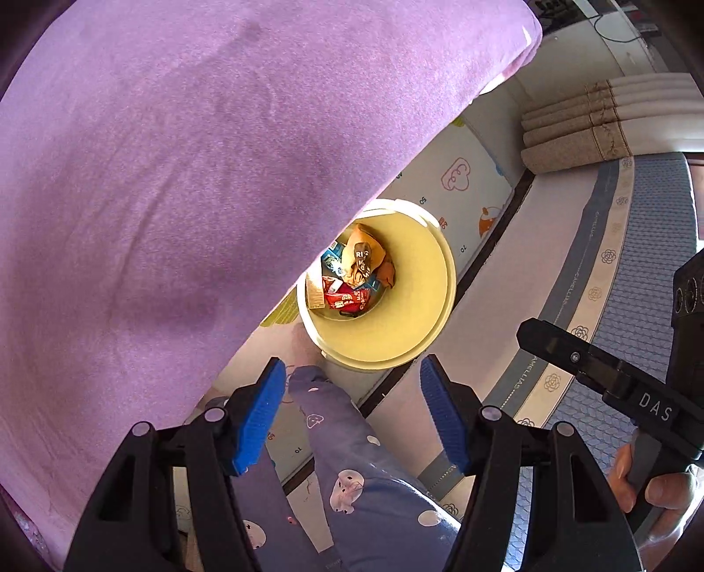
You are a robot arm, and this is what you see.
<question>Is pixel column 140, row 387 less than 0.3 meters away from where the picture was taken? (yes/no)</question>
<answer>Yes.</answer>
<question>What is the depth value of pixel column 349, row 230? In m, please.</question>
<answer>0.592 meters.</answer>
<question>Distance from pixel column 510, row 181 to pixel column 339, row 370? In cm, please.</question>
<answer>87.4 centimeters.</answer>
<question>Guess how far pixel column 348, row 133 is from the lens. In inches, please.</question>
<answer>5.7 inches.</answer>
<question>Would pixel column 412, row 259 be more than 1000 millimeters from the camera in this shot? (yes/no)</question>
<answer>No.</answer>
